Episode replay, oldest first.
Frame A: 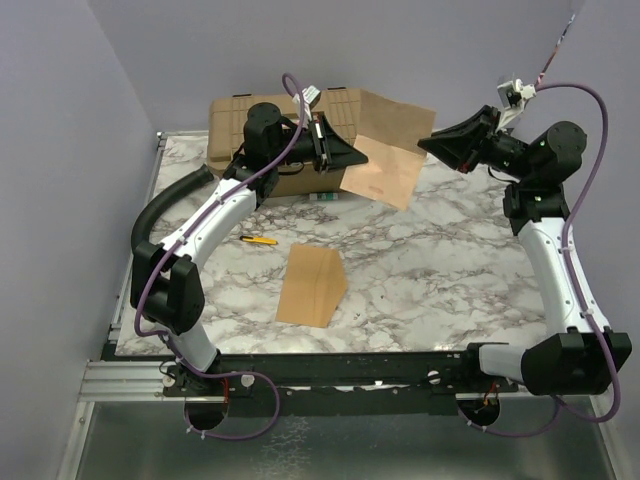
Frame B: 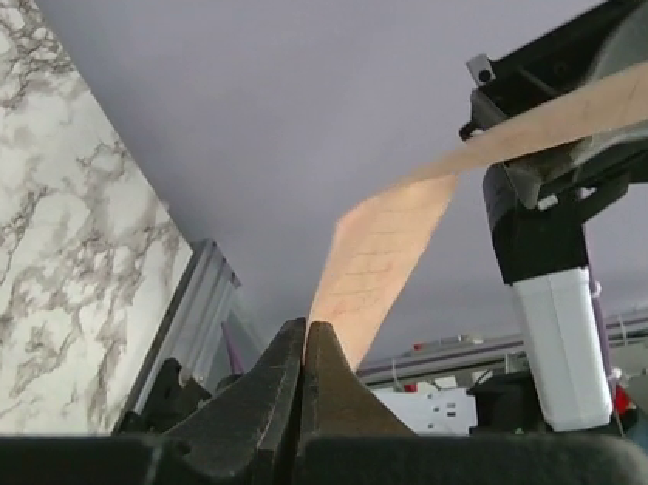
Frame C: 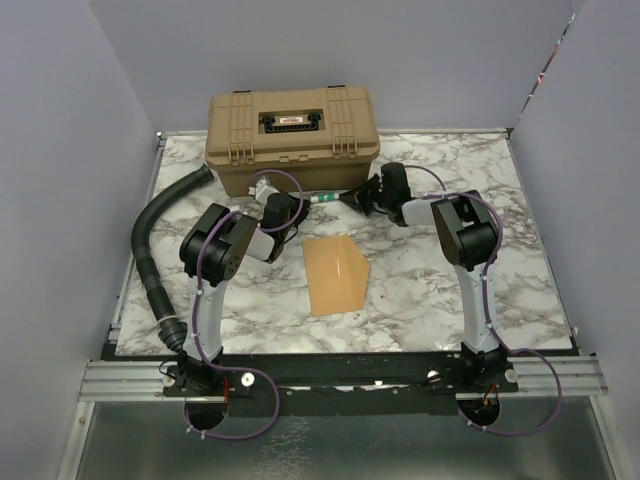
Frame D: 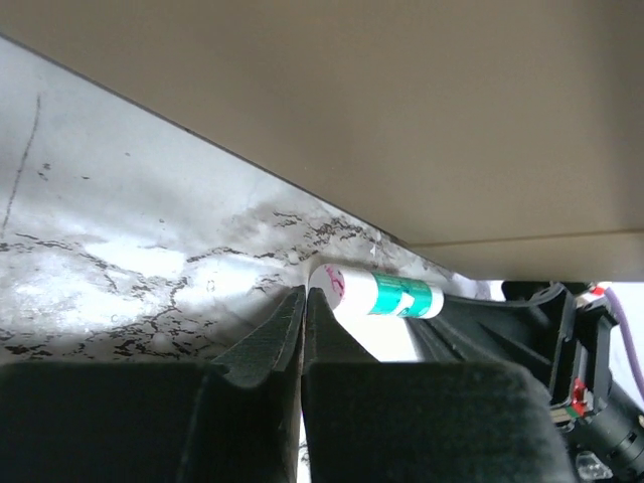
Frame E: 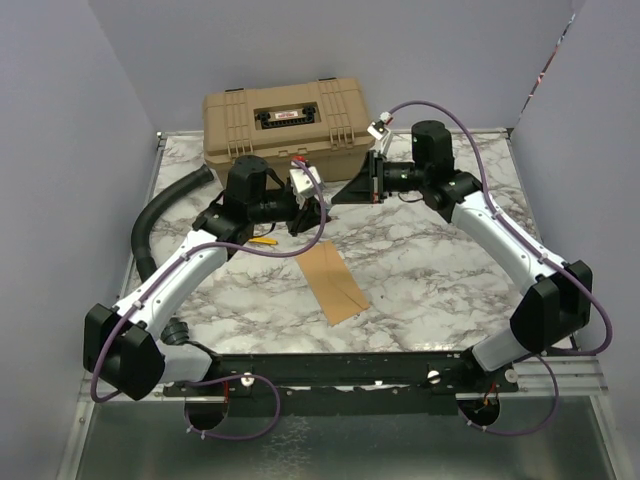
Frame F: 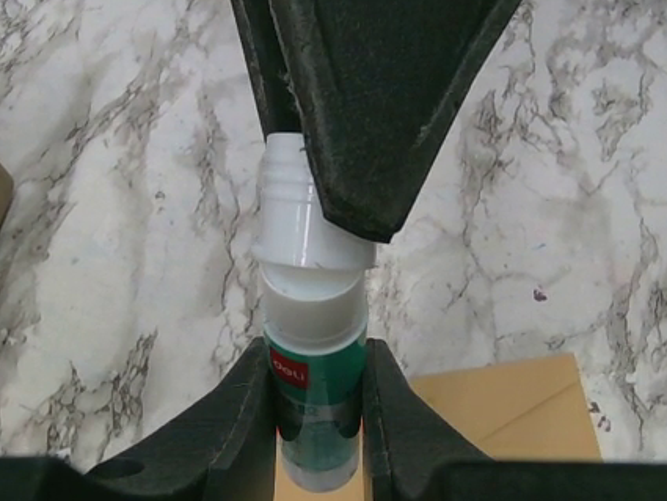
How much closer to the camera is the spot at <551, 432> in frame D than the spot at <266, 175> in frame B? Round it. 0.75 m
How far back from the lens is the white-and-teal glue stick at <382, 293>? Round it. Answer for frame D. 0.17 m
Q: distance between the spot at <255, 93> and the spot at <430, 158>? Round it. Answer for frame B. 0.22 m
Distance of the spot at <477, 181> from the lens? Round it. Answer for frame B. 0.75 m
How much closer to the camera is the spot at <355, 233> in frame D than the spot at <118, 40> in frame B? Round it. 0.50 m
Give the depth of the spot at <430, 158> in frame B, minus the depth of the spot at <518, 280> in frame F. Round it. 0.33 m
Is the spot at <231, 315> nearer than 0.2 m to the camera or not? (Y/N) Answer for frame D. Y
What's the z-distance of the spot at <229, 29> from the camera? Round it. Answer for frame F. 0.52 m
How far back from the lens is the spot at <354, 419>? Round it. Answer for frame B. 0.09 m
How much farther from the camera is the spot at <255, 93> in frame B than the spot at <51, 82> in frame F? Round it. 0.21 m
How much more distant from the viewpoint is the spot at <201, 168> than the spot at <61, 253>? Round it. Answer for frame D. 0.03 m
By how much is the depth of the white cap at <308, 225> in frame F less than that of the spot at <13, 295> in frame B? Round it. 0.42 m
